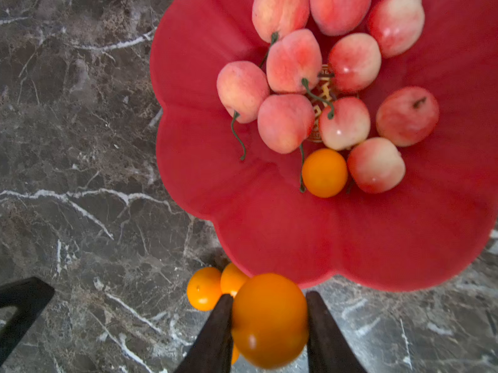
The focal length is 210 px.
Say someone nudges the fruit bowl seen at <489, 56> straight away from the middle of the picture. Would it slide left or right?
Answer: right
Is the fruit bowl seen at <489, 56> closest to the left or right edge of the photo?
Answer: right
